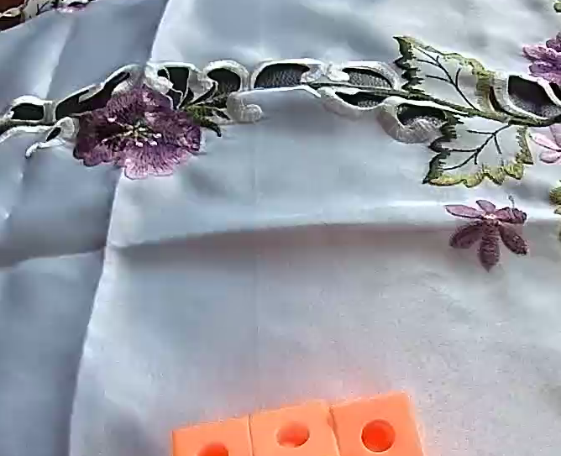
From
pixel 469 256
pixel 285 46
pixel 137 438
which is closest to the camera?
pixel 137 438

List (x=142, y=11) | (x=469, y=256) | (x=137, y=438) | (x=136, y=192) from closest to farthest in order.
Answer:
(x=137, y=438), (x=469, y=256), (x=136, y=192), (x=142, y=11)

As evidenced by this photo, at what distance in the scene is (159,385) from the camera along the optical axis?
0.473ft

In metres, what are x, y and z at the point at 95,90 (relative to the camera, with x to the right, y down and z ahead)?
(-0.089, -0.070, 0.237)

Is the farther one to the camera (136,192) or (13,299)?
(136,192)

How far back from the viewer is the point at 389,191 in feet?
0.587

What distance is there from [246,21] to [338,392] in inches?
7.87

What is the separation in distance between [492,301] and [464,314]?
0.011 metres

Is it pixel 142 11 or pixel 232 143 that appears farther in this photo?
pixel 142 11

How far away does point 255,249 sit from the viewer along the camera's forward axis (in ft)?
0.558

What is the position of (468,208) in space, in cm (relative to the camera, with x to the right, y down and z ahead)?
(6.5, -0.8, 17.1)

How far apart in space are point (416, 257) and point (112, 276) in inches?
3.98

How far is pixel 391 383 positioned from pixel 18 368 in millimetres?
120

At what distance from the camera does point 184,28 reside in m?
0.256

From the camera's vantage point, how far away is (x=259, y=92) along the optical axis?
0.721 feet

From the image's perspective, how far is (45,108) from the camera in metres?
0.236

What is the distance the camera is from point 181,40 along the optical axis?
249mm

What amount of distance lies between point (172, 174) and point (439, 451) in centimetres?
13.6

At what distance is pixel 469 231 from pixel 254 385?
0.087m

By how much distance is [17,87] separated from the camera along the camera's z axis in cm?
25.4

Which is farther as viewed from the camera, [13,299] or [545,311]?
[13,299]

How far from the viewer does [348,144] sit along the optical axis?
0.195 m

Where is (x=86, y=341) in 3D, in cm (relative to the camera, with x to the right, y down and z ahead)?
(-6.3, 3.5, 15.5)
